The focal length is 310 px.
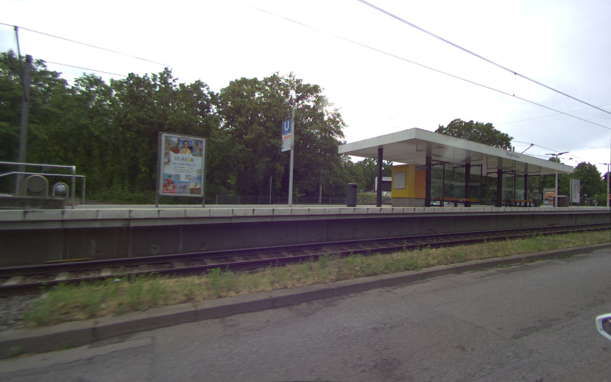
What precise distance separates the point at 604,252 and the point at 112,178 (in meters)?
43.8

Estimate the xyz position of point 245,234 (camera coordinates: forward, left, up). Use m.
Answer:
(9.27, 1.85, -1.16)

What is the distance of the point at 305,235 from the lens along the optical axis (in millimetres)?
10358

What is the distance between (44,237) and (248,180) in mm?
31543

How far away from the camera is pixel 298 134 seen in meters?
33.0

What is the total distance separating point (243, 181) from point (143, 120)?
1151cm

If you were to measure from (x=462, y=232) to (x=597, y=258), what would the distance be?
188 inches

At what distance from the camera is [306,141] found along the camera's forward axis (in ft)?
99.9

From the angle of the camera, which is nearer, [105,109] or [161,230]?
[161,230]

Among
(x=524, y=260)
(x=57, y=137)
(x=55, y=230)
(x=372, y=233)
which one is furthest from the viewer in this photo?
(x=57, y=137)

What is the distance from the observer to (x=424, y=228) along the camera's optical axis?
1357 cm

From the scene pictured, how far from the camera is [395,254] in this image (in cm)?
689

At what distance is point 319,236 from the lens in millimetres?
10708

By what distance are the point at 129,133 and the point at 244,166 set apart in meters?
13.9

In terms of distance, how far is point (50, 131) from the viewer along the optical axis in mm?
33969

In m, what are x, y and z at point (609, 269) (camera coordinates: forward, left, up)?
(6.64, -6.39, -1.55)

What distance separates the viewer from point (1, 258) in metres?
6.44

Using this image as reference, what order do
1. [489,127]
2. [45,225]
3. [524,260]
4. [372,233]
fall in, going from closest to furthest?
[45,225] → [524,260] → [372,233] → [489,127]

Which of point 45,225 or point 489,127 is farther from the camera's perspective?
point 489,127

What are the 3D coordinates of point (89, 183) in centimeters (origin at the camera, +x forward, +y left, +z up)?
(3440, 2397, 107)

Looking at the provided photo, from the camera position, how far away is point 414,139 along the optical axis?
12869mm

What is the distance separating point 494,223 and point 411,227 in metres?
6.45

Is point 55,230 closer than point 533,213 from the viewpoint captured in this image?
Yes
